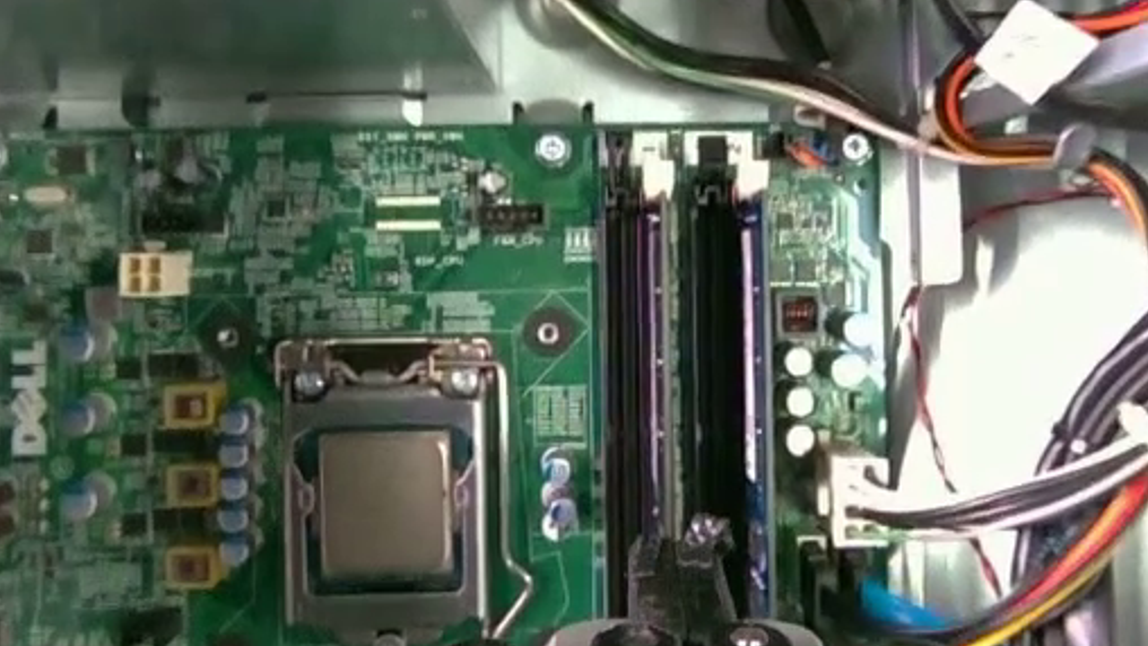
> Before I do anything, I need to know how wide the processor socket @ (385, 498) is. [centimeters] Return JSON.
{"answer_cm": 3.1}
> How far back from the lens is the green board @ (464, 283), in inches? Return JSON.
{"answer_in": 8.4}
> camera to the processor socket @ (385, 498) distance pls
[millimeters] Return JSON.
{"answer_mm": 204}
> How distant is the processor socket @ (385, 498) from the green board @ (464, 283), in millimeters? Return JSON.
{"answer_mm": 52}
